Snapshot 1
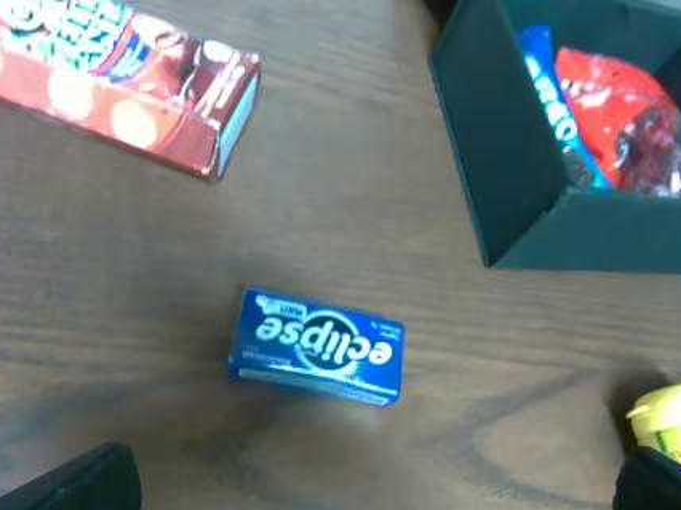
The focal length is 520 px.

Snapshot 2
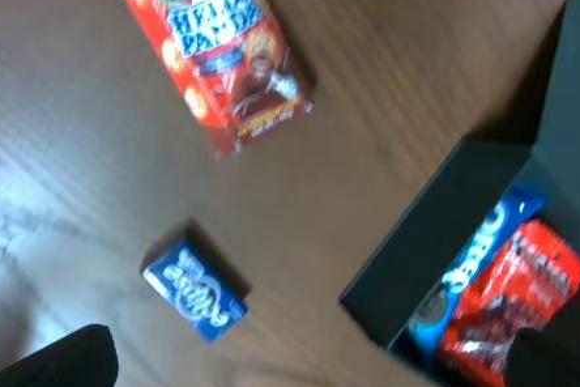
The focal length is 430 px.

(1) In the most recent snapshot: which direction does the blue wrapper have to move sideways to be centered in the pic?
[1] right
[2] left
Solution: [1]
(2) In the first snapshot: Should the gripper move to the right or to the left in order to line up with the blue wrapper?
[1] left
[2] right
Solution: [2]
